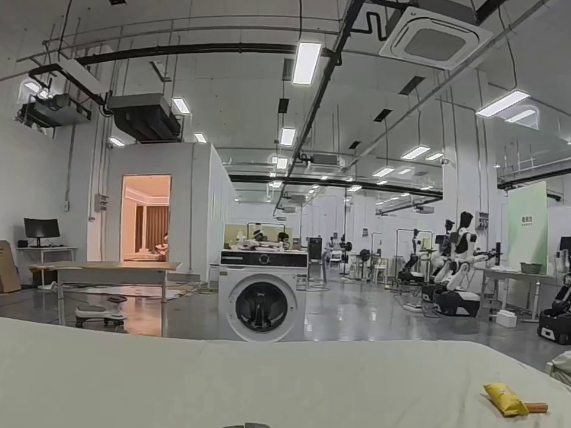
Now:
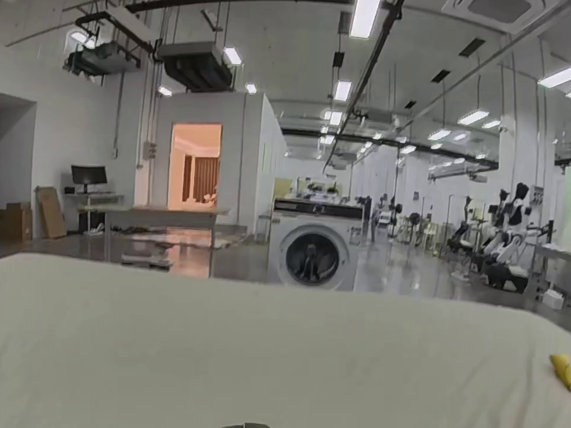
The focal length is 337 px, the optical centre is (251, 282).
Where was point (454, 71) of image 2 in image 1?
[395, 109]
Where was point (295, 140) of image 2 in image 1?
[244, 186]
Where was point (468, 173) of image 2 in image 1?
[414, 205]
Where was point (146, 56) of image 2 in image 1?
[97, 108]
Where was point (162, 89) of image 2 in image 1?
[113, 140]
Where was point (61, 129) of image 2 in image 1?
[14, 181]
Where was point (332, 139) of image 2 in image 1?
[280, 183]
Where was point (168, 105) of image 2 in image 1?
[118, 156]
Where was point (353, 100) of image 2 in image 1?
[298, 145]
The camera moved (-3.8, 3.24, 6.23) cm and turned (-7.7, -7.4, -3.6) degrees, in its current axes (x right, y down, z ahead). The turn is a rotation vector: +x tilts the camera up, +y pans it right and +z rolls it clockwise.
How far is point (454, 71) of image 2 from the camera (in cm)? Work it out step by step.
In image 1: (395, 109)
Lens distortion: too large to triangulate
Depth by eye: about 707.9 cm
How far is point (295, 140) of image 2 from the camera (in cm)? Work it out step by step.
In image 1: (244, 186)
Lens distortion: too large to triangulate
Depth by eye: about 834.7 cm
